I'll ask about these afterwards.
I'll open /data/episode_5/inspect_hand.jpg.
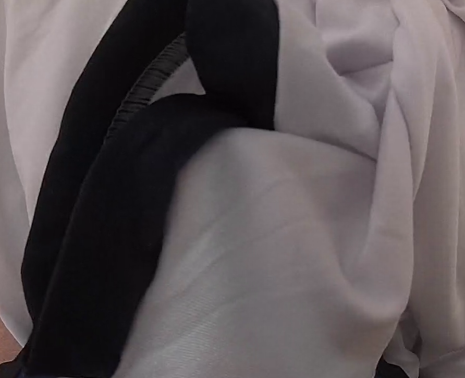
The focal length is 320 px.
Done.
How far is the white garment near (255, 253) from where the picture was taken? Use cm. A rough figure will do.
I'd say 7 centimetres.
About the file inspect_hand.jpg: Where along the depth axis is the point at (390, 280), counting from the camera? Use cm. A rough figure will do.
7 centimetres.
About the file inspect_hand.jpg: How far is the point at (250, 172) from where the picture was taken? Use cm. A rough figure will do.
7 centimetres, roughly.
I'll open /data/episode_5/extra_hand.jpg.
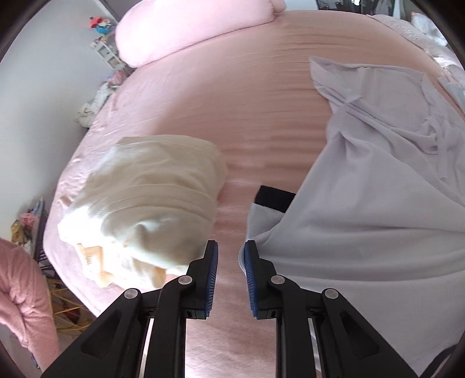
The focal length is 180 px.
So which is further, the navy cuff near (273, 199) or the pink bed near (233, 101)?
The more distant is the pink bed.
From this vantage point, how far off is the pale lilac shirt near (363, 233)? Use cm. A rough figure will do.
Roughly 11 centimetres from the viewpoint.
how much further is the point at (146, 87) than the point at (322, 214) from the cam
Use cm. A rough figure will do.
It's 32 centimetres deeper.
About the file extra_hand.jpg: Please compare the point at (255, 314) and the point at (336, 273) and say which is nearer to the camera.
The point at (255, 314), by the look of it.
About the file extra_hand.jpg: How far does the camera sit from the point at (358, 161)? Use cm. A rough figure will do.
Close to 13 centimetres.
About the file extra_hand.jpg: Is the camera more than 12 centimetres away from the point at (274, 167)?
Yes.
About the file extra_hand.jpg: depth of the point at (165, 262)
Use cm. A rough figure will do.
10 centimetres from the camera.
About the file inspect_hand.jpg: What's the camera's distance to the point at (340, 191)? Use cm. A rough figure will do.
Roughly 8 centimetres from the viewpoint.
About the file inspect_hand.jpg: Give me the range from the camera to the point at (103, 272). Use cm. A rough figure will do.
The point at (103, 272) sits about 7 centimetres away.
